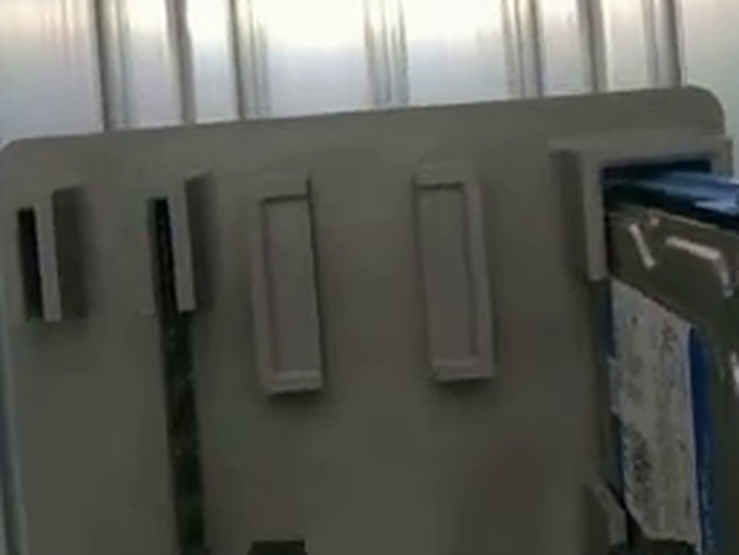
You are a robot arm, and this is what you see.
Q1. What's the straight distance from the spot at <30, 107> over to the spot at <378, 343> (inches)? Round it. Return JSON.
A1. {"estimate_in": 5}

Q2. Compute the depth of the spot at <450, 30> in camera coordinates. (Unit: inches) Round it. Return JSON.
A2. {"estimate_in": 13}

Q3. Give the depth of the spot at <265, 317> relative to the camera. (Unit: inches) Round it. Return JSON.
A3. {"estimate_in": 12}

Q4. Is distance camera to the spot at <7, 234> smaller than 30in? Return JSON.
A4. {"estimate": true}

